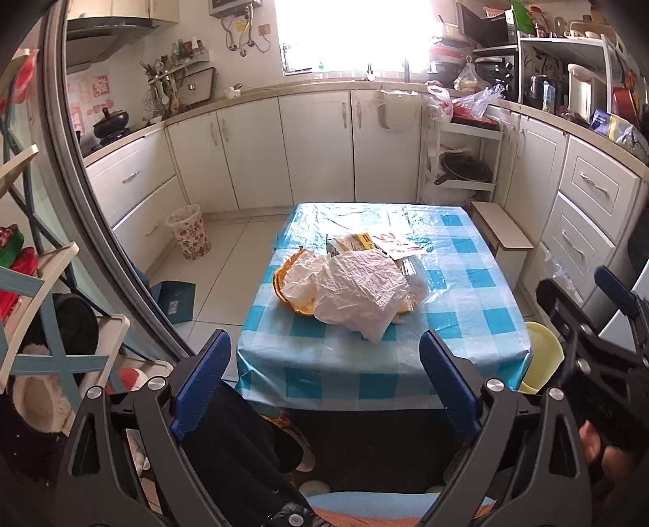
Q: If you stretched a string from the blue dustpan near <174, 302> straight to the orange wrapper near <280, 278>, how long would it be?
Options: 88.9 cm | 193.2 cm | 419.9 cm
A: 88.9 cm
Q: If you stretched a string from the crumpled white plastic bag near <357, 288> straight to the blue-checked table near <478, 292>, how long would it be?
Options: 40.1 cm | 25.8 cm
A: 25.8 cm
Q: If you stretched a string from point <151, 165> straight to the yellow packet near <357, 240>, how long would it be?
Options: 135.8 cm | 240.9 cm | 427.4 cm
A: 135.8 cm
Q: If you stretched a string from the flower-patterned waste basket near <188, 231> straight to point <486, 269>, how long would it be?
Options: 131.7 cm | 265.8 cm
A: 131.7 cm
Q: If you stretched a string from point <279, 406> straight to point <408, 344>, how long would it be?
Options: 21.9 cm | 12.0 cm | 40.1 cm
A: 21.9 cm
Q: If you stretched a string from point <491, 205> straight to point <461, 165>, how long would it be?
Options: 26.1 cm | 12.7 cm
A: 26.1 cm
